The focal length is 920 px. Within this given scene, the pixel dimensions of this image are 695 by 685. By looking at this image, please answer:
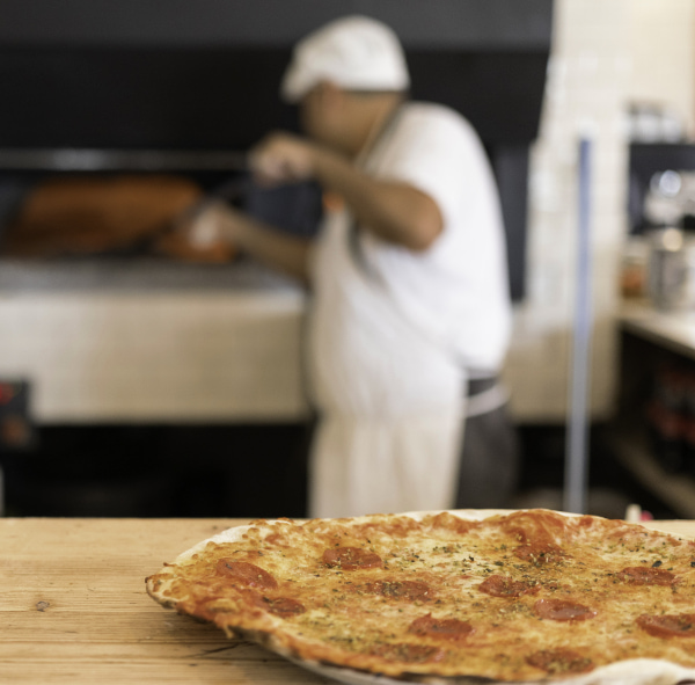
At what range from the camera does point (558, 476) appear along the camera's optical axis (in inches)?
110

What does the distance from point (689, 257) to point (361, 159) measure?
3.52ft

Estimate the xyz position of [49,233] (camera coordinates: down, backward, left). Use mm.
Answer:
(-318, -2682, 870)

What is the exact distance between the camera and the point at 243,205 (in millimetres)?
2705

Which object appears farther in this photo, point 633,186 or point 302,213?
point 633,186

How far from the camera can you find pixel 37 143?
8.36ft

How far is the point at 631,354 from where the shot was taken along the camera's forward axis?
280 cm

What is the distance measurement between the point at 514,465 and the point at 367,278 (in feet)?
1.87

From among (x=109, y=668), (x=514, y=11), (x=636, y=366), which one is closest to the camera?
(x=109, y=668)

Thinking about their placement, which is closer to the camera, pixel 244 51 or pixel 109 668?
pixel 109 668

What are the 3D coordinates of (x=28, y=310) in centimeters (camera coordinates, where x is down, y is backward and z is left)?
(-9, -258, 90)

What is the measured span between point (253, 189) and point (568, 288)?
97 cm

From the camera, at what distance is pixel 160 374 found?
2.64 m

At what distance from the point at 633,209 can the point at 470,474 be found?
8.42 ft

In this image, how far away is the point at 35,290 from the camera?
261 cm

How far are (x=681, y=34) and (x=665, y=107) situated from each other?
560 mm

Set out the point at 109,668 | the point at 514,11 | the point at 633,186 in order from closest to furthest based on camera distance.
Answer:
the point at 109,668
the point at 514,11
the point at 633,186

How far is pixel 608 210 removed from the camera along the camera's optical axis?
2.68 metres

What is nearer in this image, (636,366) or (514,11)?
(514,11)

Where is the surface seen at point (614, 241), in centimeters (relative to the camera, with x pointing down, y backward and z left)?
(-30, -270, -78)

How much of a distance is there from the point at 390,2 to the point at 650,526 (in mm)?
1750

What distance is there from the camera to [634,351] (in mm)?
2805

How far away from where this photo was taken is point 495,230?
201 centimetres
